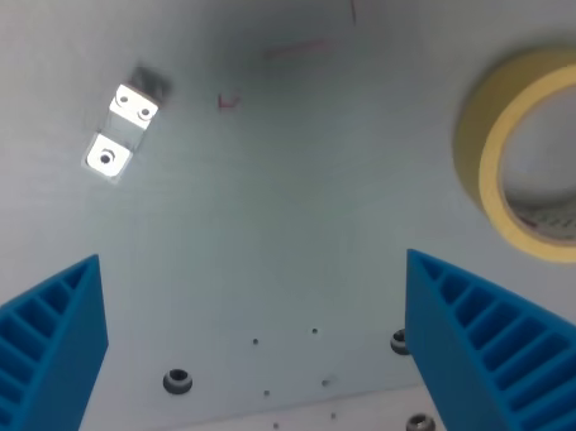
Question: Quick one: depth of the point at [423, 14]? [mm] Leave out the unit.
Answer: 395

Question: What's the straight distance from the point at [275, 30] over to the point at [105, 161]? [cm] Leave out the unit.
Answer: 11.0

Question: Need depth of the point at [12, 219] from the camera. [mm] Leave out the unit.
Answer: 422

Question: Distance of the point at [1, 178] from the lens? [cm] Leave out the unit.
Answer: 41.3

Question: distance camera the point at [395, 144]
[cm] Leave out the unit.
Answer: 42.0

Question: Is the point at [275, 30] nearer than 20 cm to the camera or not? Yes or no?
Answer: no

